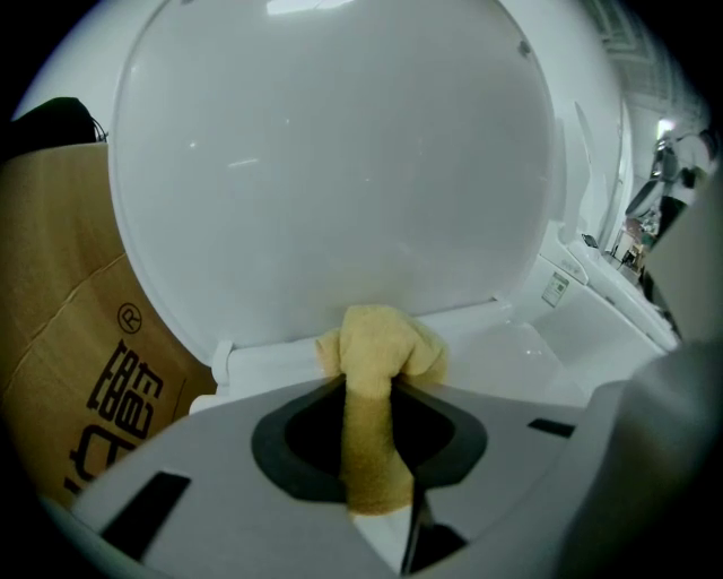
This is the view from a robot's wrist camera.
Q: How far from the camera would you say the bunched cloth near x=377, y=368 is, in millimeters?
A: around 90 mm
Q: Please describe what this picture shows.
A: A gripper holds a yellow cloth in front of a white toilet with its lid raised, with a brown cardboard box bearing dark printed characters on the left.
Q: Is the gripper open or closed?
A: The gripper is closed around a yellow cloth.
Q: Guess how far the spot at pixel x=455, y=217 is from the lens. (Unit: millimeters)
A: around 107 mm
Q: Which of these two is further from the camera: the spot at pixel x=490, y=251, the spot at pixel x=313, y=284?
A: the spot at pixel x=490, y=251
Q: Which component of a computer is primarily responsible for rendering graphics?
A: The graphics processing unit (GPU).
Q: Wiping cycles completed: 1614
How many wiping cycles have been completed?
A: A total of 1614 wiping cycles have been completed.
